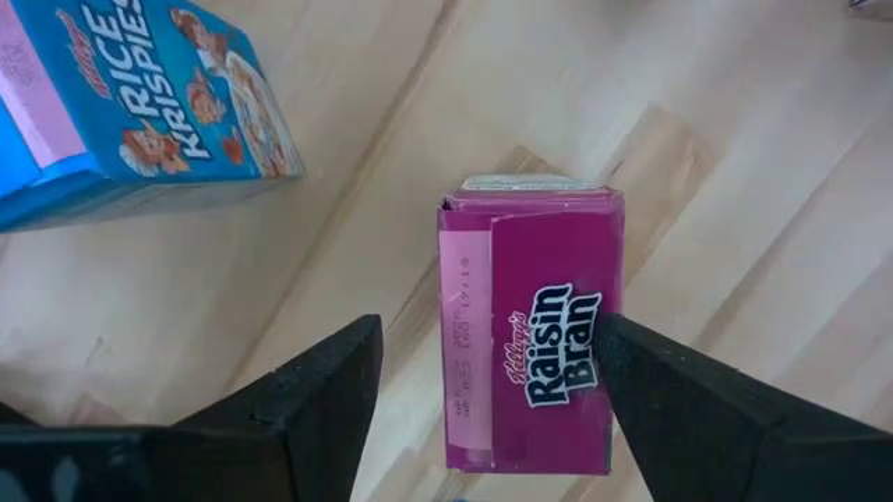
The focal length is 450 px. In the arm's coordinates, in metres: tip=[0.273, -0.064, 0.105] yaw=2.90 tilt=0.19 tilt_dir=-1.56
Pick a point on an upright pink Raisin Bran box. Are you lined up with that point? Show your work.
Upright pink Raisin Bran box: pixel (537, 328)
Spot straight below the gripper: (492, 334)
Gap right in the picture ≈ 0.010 m
Gap up in the picture ≈ 0.004 m
Picture right, in the arm's axes = (cos(yaw), sin(yaw)) = (cos(2.90), sin(2.90)) = (-0.971, 0.239)
Picture up, in the arm's axes = (-sin(yaw), cos(yaw)) = (-0.239, -0.971)
Move = gap right · picture right + gap up · picture up = 0.010 · (-0.971, 0.239) + 0.004 · (-0.239, -0.971) = (-0.011, -0.001) m
New position = tip + move = (0.273, -0.064) + (-0.011, -0.001) = (0.262, -0.065) m
Length of the move = √((-0.011)² + (-0.001)²) = 0.011 m
Lined up (within 0.02 m)? 0.011 < 0.02, so yes
